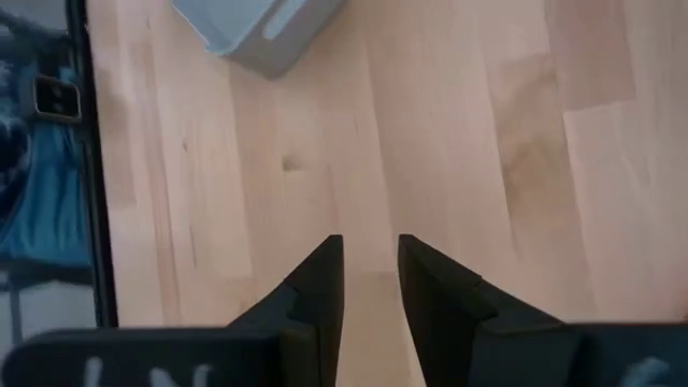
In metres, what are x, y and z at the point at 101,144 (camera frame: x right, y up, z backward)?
(-0.291, 0.060, -0.414)

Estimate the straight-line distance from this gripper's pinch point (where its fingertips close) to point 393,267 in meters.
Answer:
0.193

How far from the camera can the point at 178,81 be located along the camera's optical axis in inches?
14.74

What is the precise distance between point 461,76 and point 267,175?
0.195 metres

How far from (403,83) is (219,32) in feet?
0.654

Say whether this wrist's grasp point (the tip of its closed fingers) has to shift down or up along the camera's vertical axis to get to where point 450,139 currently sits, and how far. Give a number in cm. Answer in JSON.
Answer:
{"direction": "up", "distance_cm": 6.3}

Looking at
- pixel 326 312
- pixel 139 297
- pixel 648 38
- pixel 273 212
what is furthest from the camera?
pixel 139 297

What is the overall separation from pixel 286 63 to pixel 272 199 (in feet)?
0.415

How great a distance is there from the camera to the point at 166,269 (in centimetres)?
37.8

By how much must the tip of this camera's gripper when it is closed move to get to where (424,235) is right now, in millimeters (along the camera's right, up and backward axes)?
(56, -16, -178)

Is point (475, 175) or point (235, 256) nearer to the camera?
point (475, 175)

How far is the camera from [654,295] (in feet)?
0.769

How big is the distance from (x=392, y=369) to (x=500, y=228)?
0.147 m

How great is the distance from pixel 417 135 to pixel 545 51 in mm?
113

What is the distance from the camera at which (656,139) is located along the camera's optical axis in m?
0.236

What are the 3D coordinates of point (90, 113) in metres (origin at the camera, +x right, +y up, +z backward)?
(-0.304, 0.097, -0.415)

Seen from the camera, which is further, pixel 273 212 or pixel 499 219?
pixel 273 212

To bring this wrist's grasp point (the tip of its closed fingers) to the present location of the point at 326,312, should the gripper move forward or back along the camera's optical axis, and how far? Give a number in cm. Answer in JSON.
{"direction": "back", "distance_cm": 4.5}

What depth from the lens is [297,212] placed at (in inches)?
12.83

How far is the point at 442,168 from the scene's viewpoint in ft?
0.930

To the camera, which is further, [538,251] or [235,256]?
[235,256]

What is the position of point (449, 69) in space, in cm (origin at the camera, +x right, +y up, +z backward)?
(8.7, 10.2, -28.3)

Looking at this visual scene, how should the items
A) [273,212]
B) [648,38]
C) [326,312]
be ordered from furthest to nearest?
1. [273,212]
2. [648,38]
3. [326,312]

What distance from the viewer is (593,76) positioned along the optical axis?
0.818ft

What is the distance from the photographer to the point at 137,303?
39.1 cm

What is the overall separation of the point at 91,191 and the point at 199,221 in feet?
0.546

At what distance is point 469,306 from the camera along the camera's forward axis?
63 millimetres
